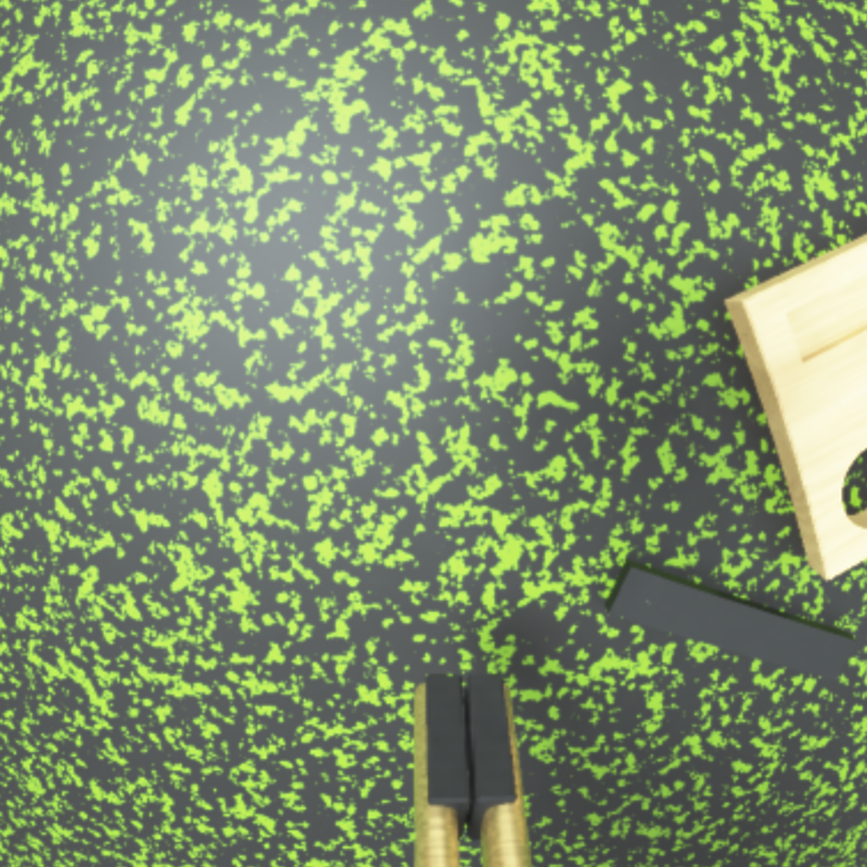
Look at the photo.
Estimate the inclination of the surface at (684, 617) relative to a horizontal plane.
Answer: About 0 degrees.
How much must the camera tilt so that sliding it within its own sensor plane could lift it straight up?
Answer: About 79 degrees.
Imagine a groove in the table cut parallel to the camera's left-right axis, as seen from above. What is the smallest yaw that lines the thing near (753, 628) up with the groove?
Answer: About 20 degrees.
